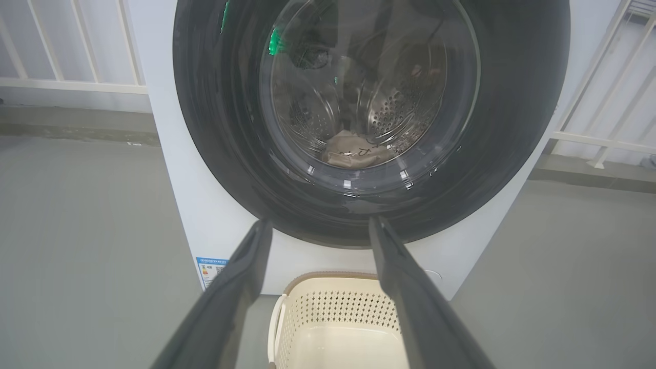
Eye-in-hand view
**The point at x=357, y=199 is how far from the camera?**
42.0 cm.

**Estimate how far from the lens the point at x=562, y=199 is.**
120.9 cm.

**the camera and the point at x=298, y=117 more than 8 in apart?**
Yes.

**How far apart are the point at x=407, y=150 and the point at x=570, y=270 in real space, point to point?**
81.9 cm.

